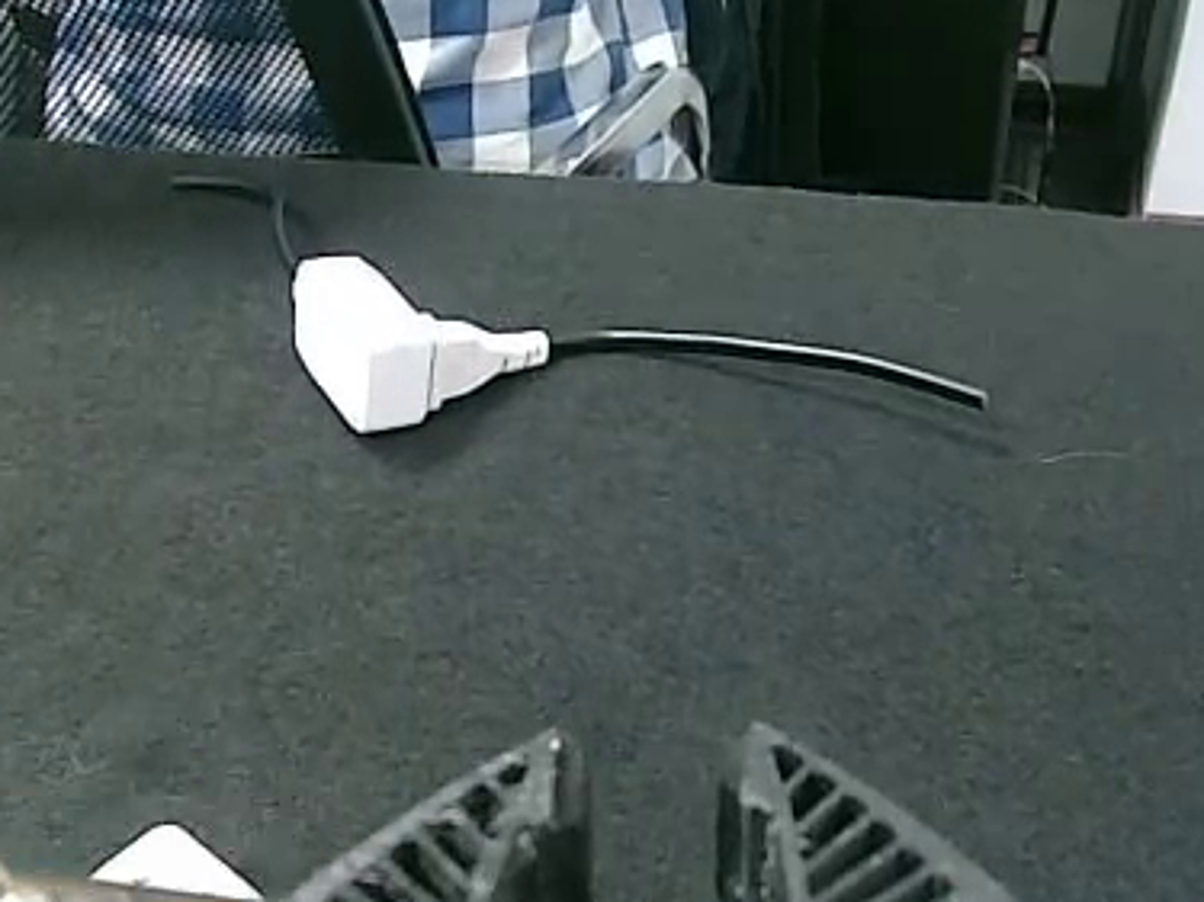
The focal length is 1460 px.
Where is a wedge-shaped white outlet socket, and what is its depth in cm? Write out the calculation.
Location: (370, 348)
Edges: (369, 436), (422, 308)
Apparent size = sqrt((422 - 369)**2 + (436 - 308)**2) = 139 px
True size ~ 3.5 cm
Distance = focal length * true size / apparent size = 1460 * 3.5 / 139 = 36.8 cm
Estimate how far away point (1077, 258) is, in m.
0.403
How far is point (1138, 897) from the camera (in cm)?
25.4
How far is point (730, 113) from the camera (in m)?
1.141
